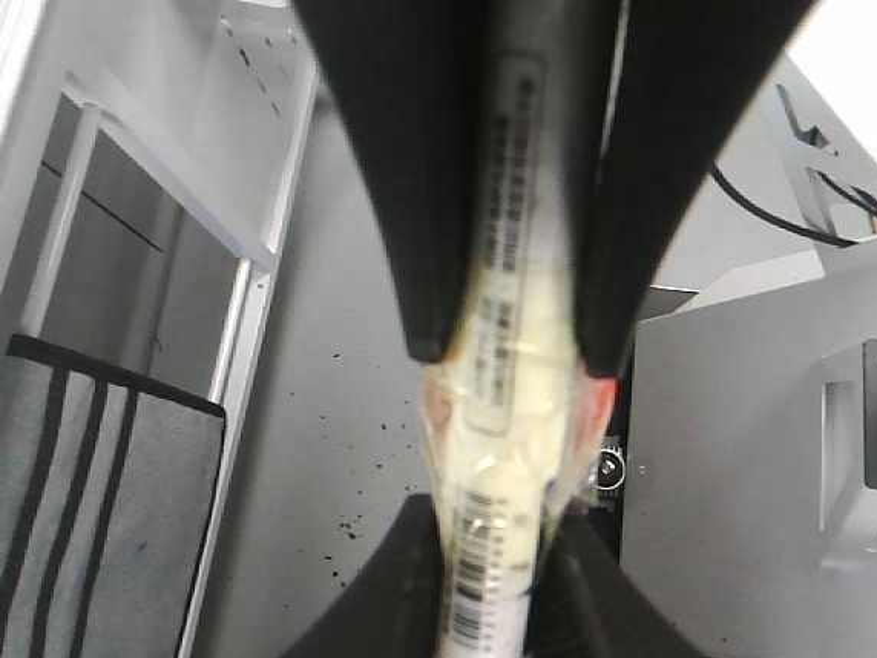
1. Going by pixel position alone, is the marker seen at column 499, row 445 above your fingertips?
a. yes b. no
a
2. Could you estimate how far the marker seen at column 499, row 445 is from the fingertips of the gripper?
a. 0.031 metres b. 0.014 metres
a
